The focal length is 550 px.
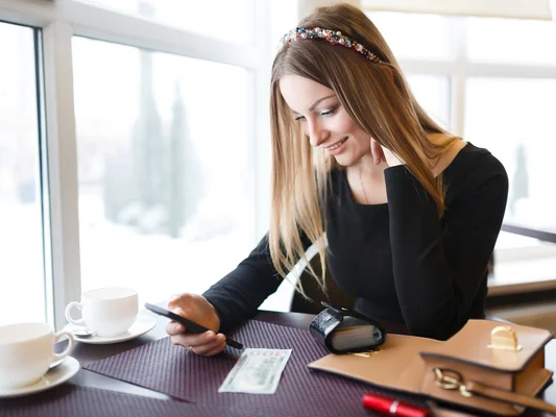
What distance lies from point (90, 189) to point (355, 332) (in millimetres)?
869

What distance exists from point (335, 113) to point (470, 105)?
57.5 inches

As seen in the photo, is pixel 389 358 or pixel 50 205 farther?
pixel 50 205

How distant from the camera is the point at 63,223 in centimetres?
121

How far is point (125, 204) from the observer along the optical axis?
1.56 metres

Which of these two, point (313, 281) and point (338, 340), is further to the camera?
point (313, 281)

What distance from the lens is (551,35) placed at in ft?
7.83

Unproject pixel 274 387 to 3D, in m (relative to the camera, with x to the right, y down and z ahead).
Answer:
(0.00, 0.24, 0.72)

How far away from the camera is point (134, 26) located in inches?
54.1

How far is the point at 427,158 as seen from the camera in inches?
43.7

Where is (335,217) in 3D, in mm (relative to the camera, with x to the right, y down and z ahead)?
(137, 21, 1301)

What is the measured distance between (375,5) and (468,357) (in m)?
1.56

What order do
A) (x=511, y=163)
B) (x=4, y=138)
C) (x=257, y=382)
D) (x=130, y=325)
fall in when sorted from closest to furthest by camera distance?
(x=257, y=382), (x=130, y=325), (x=4, y=138), (x=511, y=163)

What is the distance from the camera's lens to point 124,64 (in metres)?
1.49

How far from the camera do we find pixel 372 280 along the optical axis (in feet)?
3.91

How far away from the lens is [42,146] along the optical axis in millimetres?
1216

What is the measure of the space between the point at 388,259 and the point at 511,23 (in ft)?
5.48

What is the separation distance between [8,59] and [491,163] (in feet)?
3.39

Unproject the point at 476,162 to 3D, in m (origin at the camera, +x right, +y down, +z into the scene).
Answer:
(0.41, -0.10, 1.12)

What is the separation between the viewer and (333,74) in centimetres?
105

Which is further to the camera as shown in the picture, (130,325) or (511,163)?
(511,163)

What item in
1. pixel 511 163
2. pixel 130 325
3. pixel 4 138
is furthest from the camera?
pixel 511 163

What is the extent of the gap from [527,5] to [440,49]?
357mm
